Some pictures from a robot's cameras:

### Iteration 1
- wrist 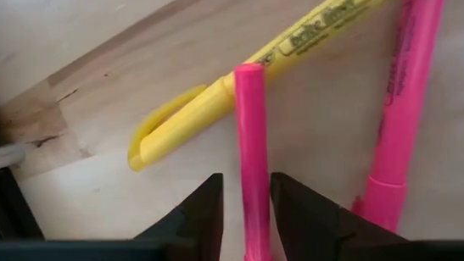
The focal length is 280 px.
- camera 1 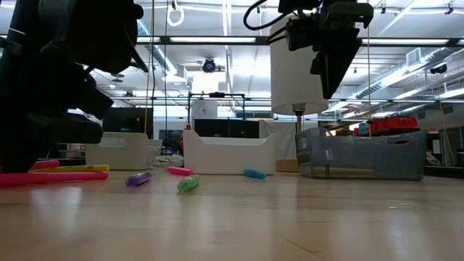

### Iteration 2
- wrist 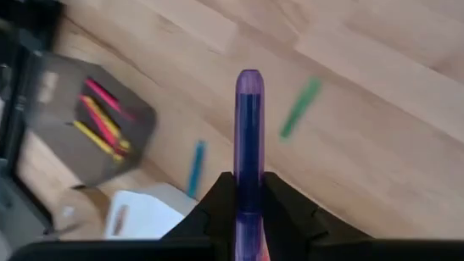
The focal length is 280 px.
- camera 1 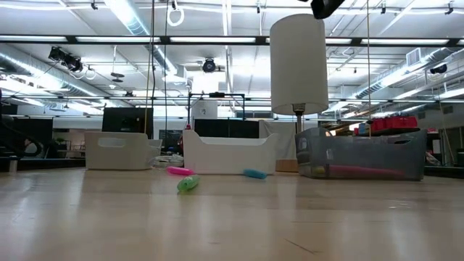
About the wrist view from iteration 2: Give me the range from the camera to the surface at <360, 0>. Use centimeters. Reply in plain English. Approximately 30.2 centimeters.
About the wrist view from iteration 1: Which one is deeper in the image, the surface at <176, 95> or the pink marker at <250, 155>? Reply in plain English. It's the surface at <176, 95>.
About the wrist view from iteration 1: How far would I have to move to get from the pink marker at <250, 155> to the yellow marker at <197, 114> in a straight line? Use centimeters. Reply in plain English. roughly 2.5 centimeters
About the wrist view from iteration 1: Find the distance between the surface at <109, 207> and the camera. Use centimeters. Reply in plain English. Maybe 14.9 centimeters.
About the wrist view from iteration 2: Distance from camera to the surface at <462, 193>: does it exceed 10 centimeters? yes
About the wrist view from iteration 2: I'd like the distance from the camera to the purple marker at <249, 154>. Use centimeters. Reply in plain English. 9.6 centimeters from the camera.
